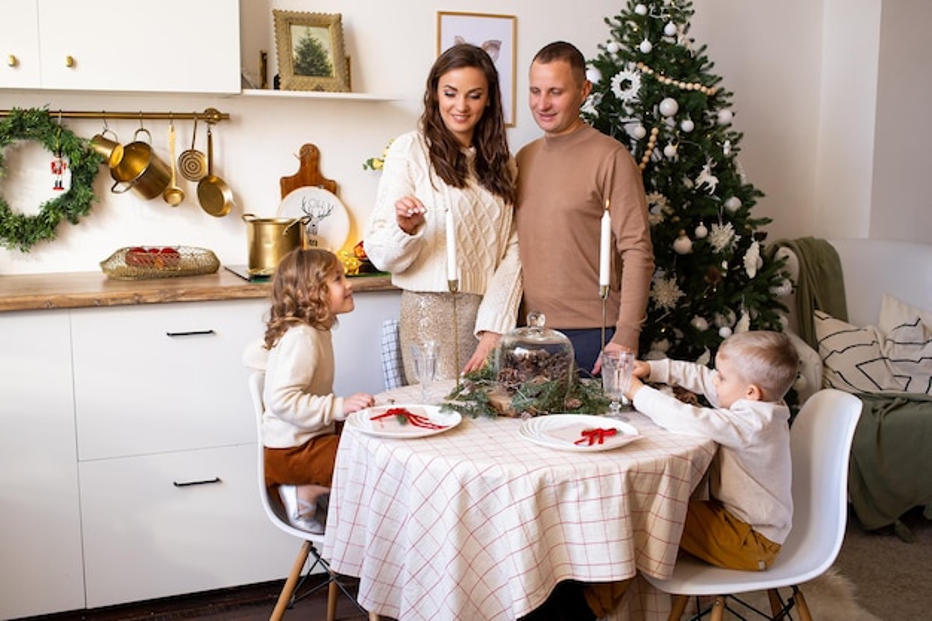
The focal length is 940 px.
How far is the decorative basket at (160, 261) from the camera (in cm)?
288.9
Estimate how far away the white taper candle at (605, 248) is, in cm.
200.4
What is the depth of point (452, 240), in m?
2.025
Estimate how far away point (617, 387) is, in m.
1.993
